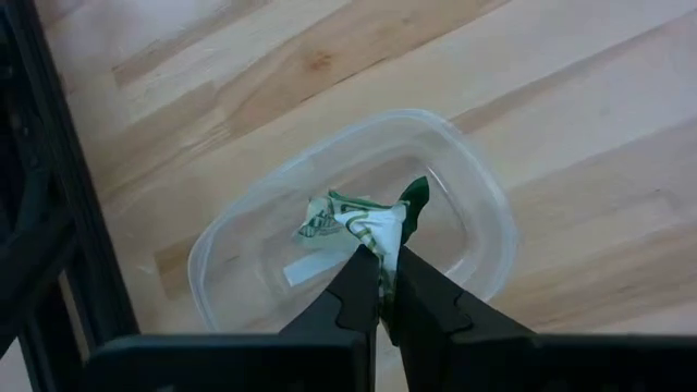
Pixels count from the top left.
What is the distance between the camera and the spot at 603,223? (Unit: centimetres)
18.1 cm

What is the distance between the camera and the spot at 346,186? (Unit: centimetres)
21.3 cm

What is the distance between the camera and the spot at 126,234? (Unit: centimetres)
27.1 cm

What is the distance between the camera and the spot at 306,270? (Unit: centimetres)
22.4 cm

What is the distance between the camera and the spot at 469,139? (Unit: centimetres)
19.6 cm

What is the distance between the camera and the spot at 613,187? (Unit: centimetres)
18.0 cm

